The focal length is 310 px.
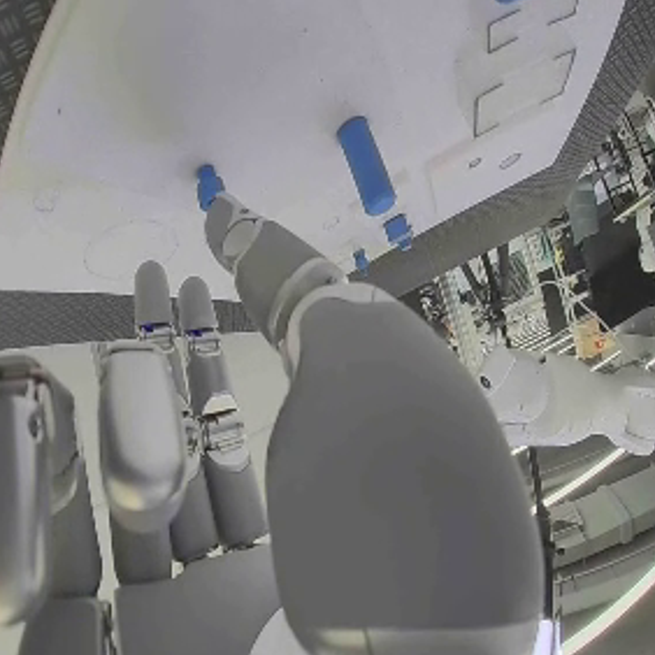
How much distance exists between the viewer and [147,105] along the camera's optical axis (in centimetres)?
9.7

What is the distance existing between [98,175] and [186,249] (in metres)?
0.091

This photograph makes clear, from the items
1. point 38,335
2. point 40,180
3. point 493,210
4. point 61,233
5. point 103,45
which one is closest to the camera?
point 103,45

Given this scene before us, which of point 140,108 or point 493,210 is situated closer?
point 140,108

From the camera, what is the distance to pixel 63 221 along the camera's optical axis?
12.0 cm

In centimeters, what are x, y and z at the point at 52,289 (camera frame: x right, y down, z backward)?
(-18.4, -2.5, -15.8)

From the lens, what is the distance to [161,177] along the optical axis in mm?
132

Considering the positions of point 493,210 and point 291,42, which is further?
point 493,210

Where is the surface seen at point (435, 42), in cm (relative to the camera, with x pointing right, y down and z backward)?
(5.4, -10.6, -12.3)

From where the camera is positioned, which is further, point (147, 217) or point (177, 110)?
point (147, 217)

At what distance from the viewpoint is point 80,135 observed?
9.0cm

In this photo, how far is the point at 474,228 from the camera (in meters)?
0.470

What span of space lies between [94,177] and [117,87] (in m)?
0.043

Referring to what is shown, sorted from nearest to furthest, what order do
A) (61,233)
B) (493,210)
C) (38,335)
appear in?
(61,233)
(38,335)
(493,210)

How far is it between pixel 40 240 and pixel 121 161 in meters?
0.065

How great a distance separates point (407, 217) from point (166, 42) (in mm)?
260

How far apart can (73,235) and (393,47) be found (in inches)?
7.02

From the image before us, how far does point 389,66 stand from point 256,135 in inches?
2.67

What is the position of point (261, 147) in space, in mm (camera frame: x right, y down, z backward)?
(-31, -72, -145)

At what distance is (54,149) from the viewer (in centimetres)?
8.8

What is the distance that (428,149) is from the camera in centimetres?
20.4

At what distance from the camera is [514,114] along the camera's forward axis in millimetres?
188

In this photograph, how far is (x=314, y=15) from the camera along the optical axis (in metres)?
0.095
